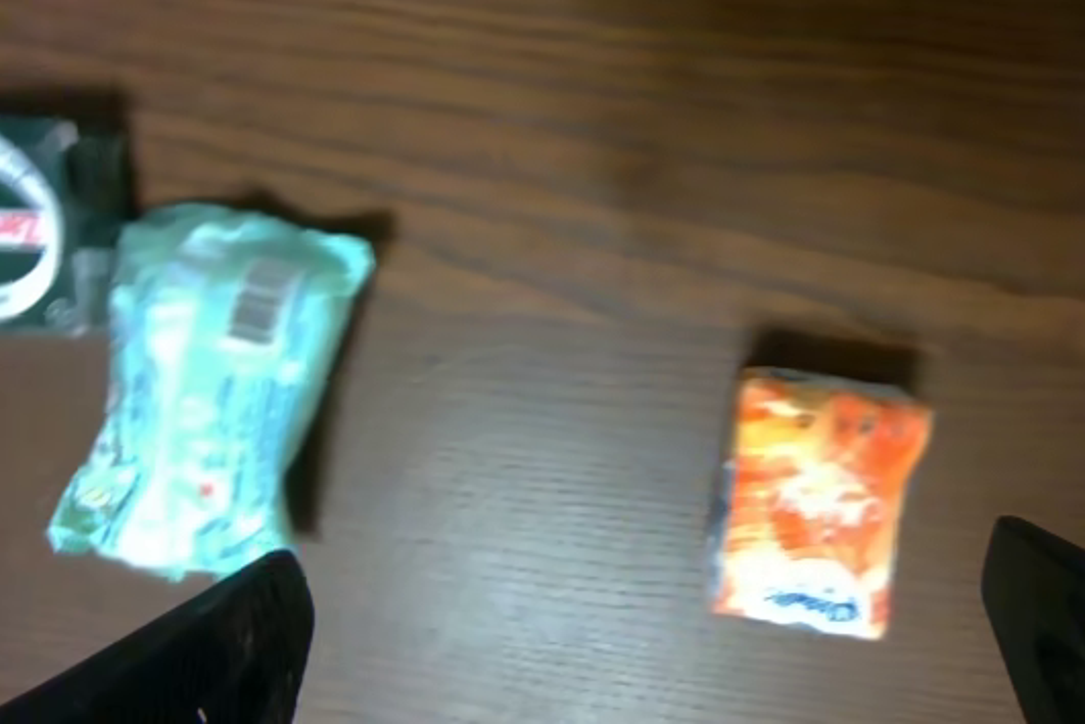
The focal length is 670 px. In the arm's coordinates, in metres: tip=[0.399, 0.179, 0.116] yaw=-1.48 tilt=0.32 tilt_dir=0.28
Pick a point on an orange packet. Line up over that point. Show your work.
Orange packet: at (822, 502)
Spot straight below the gripper: (652, 418)
Gap right in the image ≈ 0.049 m
Gap up in the image ≈ -0.017 m
Image right, in the arm's axes = (cos(yaw), sin(yaw)) = (cos(-1.48), sin(-1.48)) = (0.091, -0.996)
Image up, in the arm's axes = (-sin(yaw), cos(yaw)) = (0.996, 0.091)
Move = gap right × image right + gap up × image up = 0.049 × (0.091, -0.996) + (-0.017) × (0.996, 0.091) = (-0.012, -0.050) m
Goal = tip + move = (0.399, 0.179) + (-0.012, -0.050) = (0.387, 0.129) m
Length of the move = √((-0.012)² + (-0.050)²) = 0.051 m
Lined up already (within 0.02 m)? 0.051 ≥ 0.02, so no
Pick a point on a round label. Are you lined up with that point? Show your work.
Round label: at (31, 193)
Spot straight below the gripper: (652, 418)
Gap right in the image ≈ -0.180 m
Gap up in the image ≈ 0.069 m
Image right, in the arm's axes = (cos(yaw), sin(yaw)) = (cos(-1.48), sin(-1.48)) = (0.091, -0.996)
Image up, in the arm's axes = (-sin(yaw), cos(yaw)) = (0.996, 0.091)
Move = gap right × image right + gap up × image up = -0.180 × (0.091, -0.996) + 0.069 × (0.996, 0.091) = (0.052, 0.186) m
Goal = tip + move = (0.399, 0.179) + (0.052, 0.186) = (0.451, 0.365) m
Length of the move = √(0.052² + 0.186²) = 0.193 m
Lined up (within 0.02 m)? 0.193 ≥ 0.02, so no
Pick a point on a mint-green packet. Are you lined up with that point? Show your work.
Mint-green packet: at (207, 399)
Spot straight below the gripper: (652, 418)
Gap right in the image ≈ -0.128 m
Gap up in the image ≈ 0.010 m
Image right, in the arm's axes = (cos(yaw), sin(yaw)) = (cos(-1.48), sin(-1.48)) = (0.091, -0.996)
Image up, in the arm's axes = (-sin(yaw), cos(yaw)) = (0.996, 0.091)
Move = gap right × image right + gap up × image up = -0.128 × (0.091, -0.996) + 0.010 × (0.996, 0.091) = (-0.002, 0.128) m
Goal = tip + move = (0.399, 0.179) + (-0.002, 0.128) = (0.397, 0.307) m
Length of the move = √((-0.002)² + 0.128²) = 0.128 m
Lined up (within 0.02 m)? 0.128 ≥ 0.02, so no
